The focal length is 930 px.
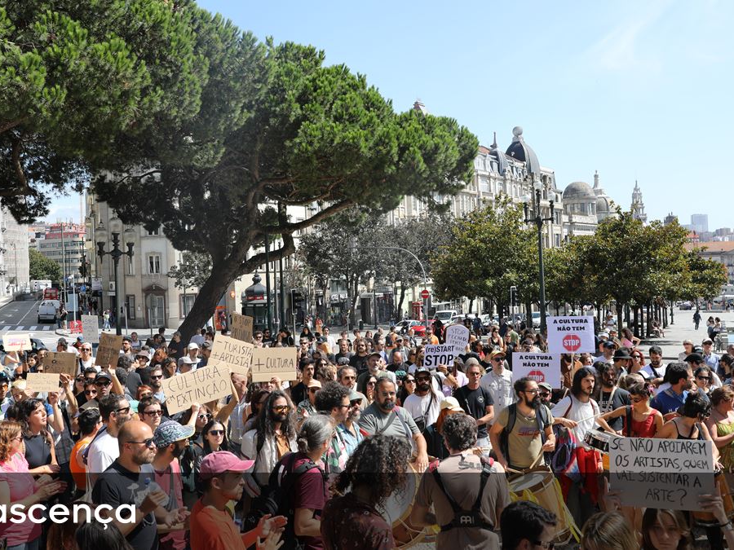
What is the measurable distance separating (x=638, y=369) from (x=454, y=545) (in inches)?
296

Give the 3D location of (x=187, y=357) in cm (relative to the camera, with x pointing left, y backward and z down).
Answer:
(286, -1478, 132)

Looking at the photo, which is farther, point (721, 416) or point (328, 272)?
point (328, 272)

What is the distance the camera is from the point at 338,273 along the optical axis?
208 feet

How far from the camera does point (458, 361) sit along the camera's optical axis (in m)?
13.7

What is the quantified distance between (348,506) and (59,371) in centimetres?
934

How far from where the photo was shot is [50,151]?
22.9 m

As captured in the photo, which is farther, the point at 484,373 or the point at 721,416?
the point at 484,373

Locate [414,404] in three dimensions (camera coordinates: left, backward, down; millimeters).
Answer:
(-510, -10031, 1391)

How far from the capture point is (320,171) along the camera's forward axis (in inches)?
955

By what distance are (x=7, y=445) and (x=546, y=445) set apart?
169 inches

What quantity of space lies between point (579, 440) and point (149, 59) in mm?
14111

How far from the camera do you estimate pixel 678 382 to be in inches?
371

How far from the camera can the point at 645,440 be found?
18.1 feet

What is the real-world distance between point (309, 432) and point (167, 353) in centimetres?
1408

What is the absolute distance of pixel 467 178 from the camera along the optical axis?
94.1ft

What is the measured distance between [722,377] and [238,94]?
13.2 m

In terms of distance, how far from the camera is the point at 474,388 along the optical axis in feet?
35.0

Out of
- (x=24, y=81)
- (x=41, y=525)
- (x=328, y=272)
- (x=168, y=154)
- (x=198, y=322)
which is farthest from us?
(x=328, y=272)

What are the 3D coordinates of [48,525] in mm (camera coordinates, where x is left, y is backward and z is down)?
(1937, -5594, 1524)

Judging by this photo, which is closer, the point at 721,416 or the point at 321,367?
the point at 721,416

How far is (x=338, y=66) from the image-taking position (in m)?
25.4

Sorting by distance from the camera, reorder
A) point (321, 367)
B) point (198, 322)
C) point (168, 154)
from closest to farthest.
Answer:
point (321, 367), point (168, 154), point (198, 322)
